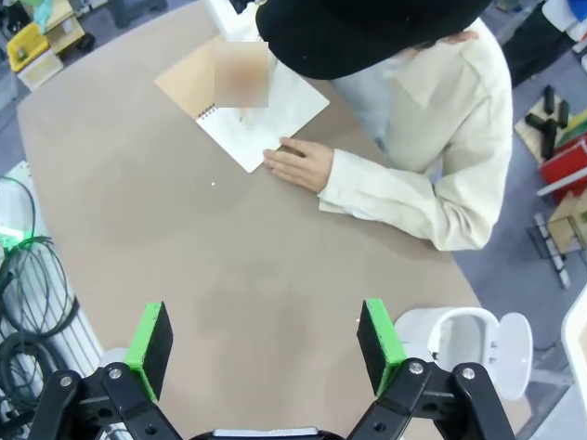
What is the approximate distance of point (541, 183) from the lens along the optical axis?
1690 mm

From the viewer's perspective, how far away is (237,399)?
1.540ft

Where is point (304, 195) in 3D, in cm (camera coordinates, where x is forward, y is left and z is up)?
(55.8, -1.8, 4.1)

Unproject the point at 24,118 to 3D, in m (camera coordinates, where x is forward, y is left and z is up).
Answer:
(0.534, 0.575, 0.223)

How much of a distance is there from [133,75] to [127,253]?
0.357 m

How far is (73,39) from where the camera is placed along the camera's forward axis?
1.415 meters

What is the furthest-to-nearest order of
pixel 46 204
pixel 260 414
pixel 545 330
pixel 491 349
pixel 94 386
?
pixel 545 330, pixel 46 204, pixel 260 414, pixel 491 349, pixel 94 386

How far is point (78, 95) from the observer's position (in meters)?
0.558

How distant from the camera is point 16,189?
0.589 m

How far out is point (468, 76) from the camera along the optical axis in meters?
0.406

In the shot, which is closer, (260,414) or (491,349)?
(491,349)

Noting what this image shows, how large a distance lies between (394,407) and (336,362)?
17.90 inches

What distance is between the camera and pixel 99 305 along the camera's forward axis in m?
0.478

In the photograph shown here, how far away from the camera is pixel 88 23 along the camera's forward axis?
5.321ft

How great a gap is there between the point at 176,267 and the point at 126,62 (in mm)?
440

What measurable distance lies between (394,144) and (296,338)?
0.391 m

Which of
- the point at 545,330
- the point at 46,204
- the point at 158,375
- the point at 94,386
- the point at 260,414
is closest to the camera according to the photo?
the point at 94,386

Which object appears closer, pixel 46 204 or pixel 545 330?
pixel 46 204

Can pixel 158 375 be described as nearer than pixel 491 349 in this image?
Yes

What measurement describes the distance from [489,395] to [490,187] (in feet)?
1.591

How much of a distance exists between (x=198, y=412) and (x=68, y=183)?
0.457 m

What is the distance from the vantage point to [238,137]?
569mm

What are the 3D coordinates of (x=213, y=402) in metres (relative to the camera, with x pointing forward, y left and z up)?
(0.464, 0.126, -0.284)
